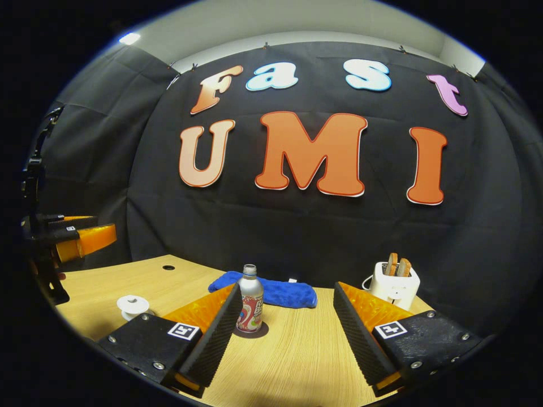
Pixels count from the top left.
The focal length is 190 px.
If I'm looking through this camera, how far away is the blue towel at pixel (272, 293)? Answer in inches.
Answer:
Approximately 19.2 in.
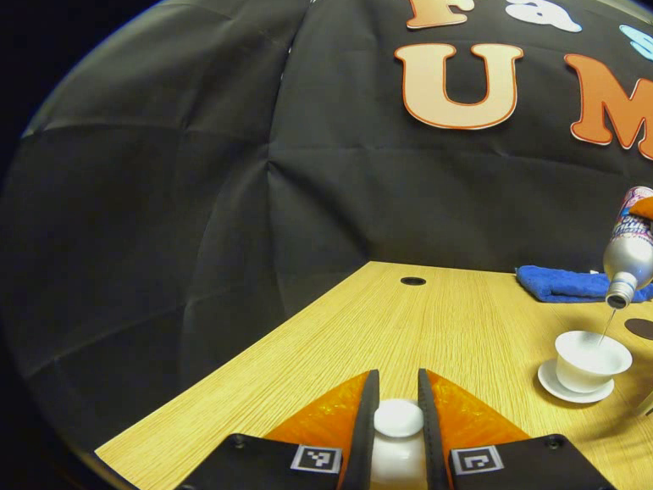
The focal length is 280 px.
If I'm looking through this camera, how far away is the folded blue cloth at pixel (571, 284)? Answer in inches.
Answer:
Approximately 14.3 in.
